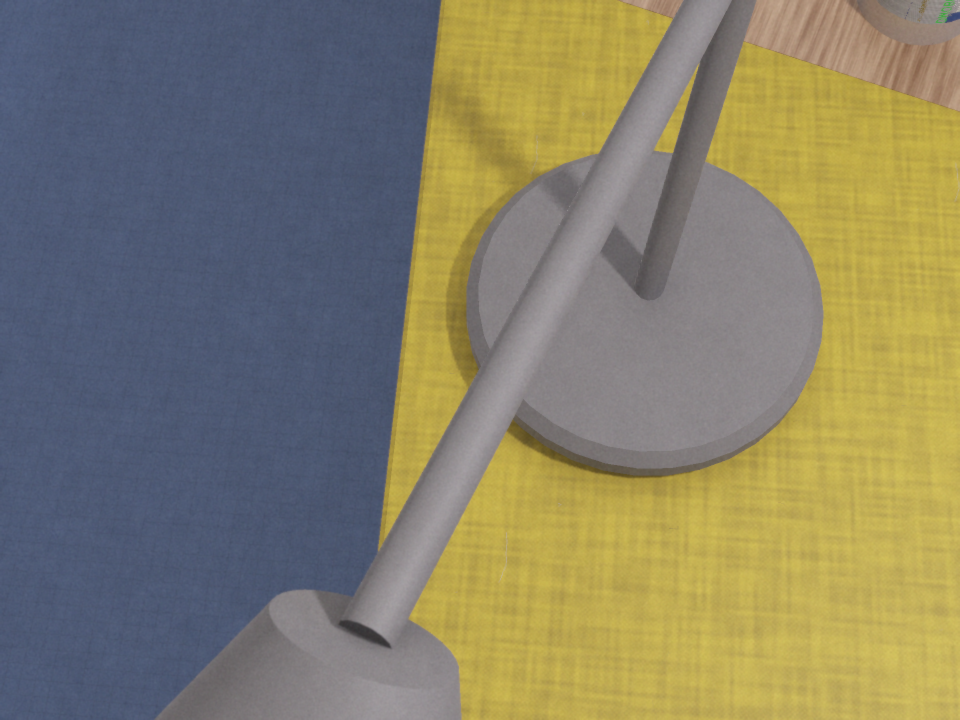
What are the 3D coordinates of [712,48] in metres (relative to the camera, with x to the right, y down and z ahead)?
(0.077, -0.103, 0.466)

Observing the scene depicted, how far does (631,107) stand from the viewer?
358 mm

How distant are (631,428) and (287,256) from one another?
874 millimetres

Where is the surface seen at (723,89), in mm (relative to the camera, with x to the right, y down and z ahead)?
(83, -92, 478)

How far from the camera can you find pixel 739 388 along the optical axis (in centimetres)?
53.9

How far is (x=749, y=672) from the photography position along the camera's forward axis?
512 mm

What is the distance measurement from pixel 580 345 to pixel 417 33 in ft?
3.25

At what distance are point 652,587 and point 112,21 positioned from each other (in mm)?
1145

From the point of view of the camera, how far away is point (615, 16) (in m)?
0.64

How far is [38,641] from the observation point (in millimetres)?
1209

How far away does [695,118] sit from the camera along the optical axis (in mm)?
487

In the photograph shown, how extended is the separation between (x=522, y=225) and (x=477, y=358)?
60 millimetres

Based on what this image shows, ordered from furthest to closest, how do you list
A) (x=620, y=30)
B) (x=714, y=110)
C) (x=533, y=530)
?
1. (x=620, y=30)
2. (x=533, y=530)
3. (x=714, y=110)

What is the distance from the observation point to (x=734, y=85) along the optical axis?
0.62 meters

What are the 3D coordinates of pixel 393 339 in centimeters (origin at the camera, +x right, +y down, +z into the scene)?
(-8.1, -1.9, 132.5)

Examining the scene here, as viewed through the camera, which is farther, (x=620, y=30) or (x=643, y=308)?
(x=620, y=30)

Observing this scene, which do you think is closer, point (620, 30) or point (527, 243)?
point (527, 243)

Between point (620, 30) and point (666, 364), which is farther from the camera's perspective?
point (620, 30)

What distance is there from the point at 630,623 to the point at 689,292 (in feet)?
0.43

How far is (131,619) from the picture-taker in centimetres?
121.6

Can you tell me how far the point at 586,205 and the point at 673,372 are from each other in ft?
0.70

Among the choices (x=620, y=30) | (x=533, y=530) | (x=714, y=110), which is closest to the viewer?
(x=714, y=110)

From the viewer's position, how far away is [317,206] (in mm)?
1386
